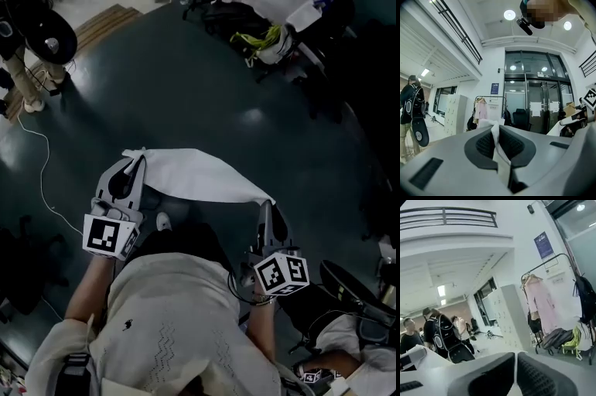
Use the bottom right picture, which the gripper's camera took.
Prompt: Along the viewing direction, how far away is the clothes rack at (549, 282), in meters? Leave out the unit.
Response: 1.899

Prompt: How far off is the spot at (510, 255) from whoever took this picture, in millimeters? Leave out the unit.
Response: 2652

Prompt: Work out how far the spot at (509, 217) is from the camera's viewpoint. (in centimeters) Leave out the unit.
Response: 228.4

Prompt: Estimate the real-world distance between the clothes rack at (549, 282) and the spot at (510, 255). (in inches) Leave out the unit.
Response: 51.4

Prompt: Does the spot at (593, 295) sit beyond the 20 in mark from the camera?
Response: yes

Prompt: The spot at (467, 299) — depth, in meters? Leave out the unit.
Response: 5.350

